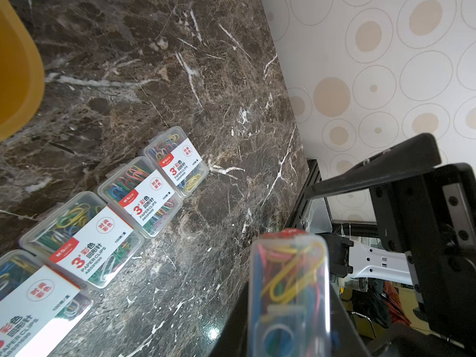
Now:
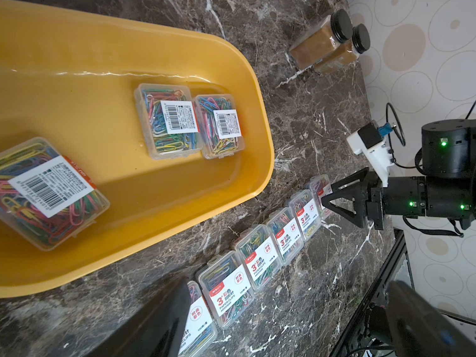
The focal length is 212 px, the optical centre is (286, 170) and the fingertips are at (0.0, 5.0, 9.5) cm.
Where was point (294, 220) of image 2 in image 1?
[157, 173]
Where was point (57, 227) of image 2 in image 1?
out of view
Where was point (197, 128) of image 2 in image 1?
out of view
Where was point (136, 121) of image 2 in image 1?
out of view
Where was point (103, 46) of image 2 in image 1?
out of view
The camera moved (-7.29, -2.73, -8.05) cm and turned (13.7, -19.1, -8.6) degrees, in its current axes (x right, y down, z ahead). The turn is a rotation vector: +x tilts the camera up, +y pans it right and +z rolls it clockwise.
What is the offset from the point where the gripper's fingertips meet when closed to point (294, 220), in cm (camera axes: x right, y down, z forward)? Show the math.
Same point in image 1: (157, 173)
Lens distortion: small
Corrected for the turn = (157, 173) rotated by (-13.7, 19.1, 8.6) degrees = (236, 209)
Disparity in x = 236 - 294 = -58 px
Pixels from centre = 236 - 286 = -50 px
Depth = (focal length × move right - pixels from centre × move ahead) / disparity = (212 × (-7.29) - (-50) × (-8.05)) / (-58) = (-1545.48 - 402.5) / (-58) = -1947.98 / (-58) = 33.6 cm
Right of the camera ≈ 1.2 cm
Down from the camera ≈ 7.4 cm
Offset = (right, down, depth) - fingertips = (1.2, 7.4, 33.6) - (0.0, 5.0, 9.5) = (1.2, 2.4, 24.1) cm
Between the fingers? no
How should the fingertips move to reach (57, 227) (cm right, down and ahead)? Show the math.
Same point in image 1: out of view, so can't triangulate
Depth ≈ 16.0 cm
Right of the camera ≈ -17.4 cm
Down from the camera ≈ 4.0 cm
Offset = (right, down, depth) - fingertips = (-17.4, 4.0, 16.0) - (0.0, 5.0, 9.5) = (-17.4, -1.0, 6.5) cm
Between the fingers? no
